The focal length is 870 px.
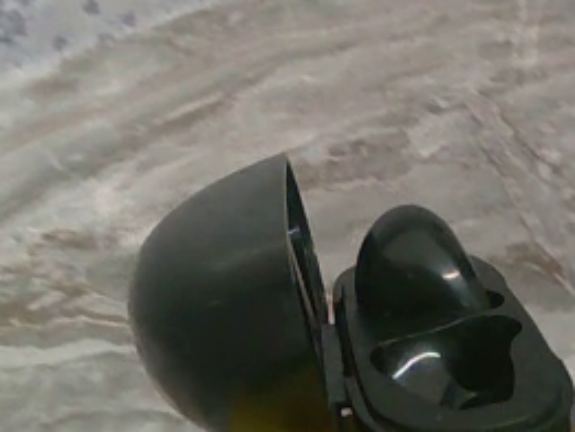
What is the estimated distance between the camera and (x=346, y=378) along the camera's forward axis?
8.3cm

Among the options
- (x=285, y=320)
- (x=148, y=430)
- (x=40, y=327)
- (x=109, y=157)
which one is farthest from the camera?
(x=109, y=157)

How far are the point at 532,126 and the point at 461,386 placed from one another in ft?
1.523

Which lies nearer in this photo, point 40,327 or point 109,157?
point 40,327

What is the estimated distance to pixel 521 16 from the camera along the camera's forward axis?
631mm

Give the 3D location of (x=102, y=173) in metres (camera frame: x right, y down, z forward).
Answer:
(-0.103, -0.025, 0.516)

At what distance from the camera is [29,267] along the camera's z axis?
1.513 feet

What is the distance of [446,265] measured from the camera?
0.086 meters

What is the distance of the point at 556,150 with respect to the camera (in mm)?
503

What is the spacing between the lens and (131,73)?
597 millimetres

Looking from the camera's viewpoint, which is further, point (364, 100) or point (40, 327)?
point (364, 100)

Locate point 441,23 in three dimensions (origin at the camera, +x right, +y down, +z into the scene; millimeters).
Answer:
(114, -143, 627)

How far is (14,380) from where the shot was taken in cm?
40.7

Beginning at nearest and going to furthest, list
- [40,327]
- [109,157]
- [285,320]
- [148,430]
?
[285,320] → [148,430] → [40,327] → [109,157]

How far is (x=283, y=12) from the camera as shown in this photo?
65.4 cm

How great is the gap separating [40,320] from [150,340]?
362 millimetres

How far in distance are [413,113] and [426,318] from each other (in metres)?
0.466

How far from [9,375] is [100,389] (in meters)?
0.042

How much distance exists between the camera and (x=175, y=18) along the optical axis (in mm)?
651

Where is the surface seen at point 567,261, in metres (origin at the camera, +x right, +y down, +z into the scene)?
(0.144, 0.024, 0.432)

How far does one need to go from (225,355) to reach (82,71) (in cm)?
54.9

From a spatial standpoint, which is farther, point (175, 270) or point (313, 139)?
point (313, 139)

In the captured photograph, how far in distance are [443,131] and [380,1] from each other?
179 mm
